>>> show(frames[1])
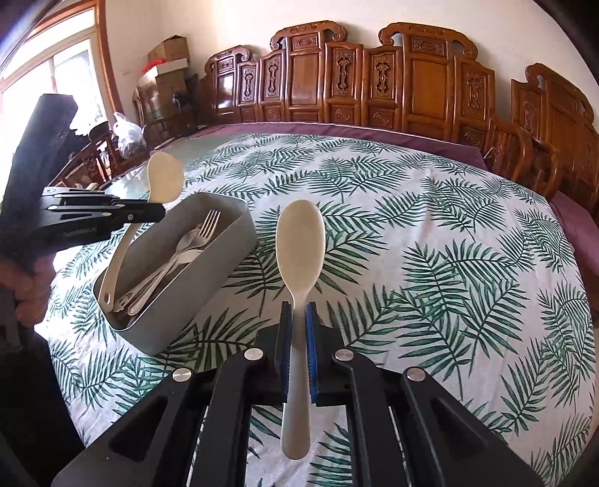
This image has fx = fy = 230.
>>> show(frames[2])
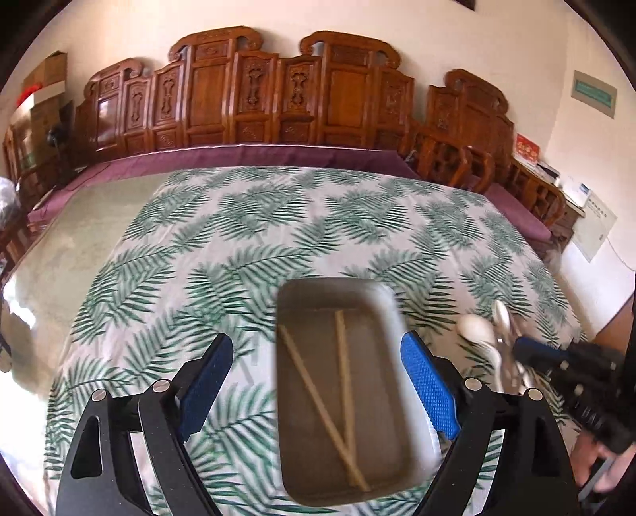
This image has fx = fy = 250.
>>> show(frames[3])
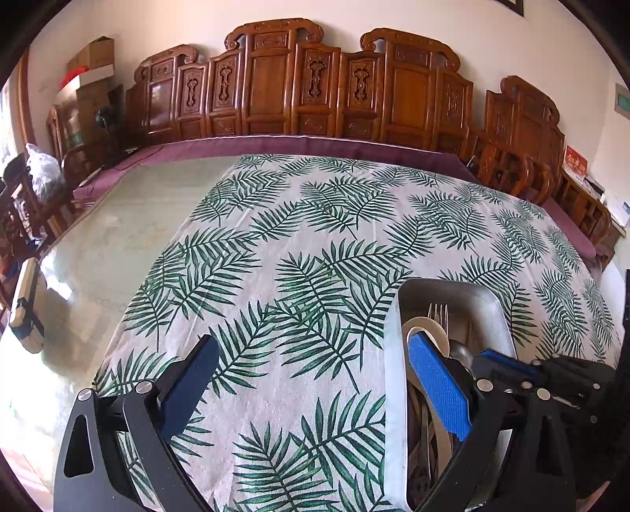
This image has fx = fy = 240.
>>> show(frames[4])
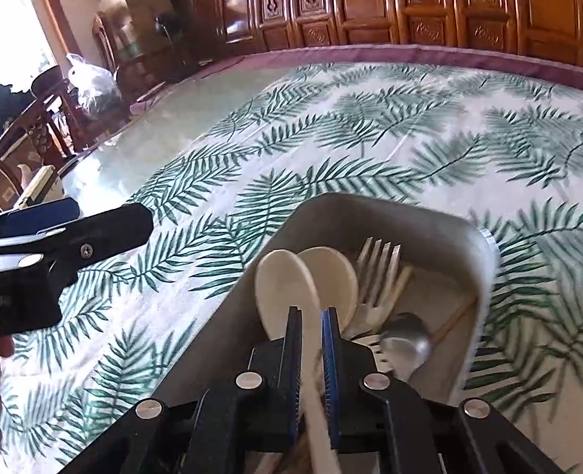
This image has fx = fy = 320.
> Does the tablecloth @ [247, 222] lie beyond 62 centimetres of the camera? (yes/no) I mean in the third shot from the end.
no
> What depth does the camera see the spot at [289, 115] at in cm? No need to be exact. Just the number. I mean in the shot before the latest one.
102
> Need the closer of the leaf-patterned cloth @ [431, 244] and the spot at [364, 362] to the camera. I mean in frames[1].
spot at [364, 362]
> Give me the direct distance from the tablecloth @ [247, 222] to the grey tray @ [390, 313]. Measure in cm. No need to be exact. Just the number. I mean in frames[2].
28
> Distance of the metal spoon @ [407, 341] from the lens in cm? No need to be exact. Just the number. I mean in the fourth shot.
17
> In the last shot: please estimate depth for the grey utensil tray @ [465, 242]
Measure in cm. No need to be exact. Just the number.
16
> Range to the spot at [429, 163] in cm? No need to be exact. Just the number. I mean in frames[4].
28
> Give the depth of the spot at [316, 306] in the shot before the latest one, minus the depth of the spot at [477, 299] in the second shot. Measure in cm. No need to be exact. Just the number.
-7
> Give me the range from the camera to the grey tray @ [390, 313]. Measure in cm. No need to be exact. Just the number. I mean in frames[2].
25
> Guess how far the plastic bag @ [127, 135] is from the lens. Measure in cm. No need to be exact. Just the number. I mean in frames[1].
134
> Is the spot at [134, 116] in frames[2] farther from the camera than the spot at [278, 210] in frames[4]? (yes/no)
yes
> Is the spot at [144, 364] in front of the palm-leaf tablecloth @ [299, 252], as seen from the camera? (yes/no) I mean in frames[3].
yes
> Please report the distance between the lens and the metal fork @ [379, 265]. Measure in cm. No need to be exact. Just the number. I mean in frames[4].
19
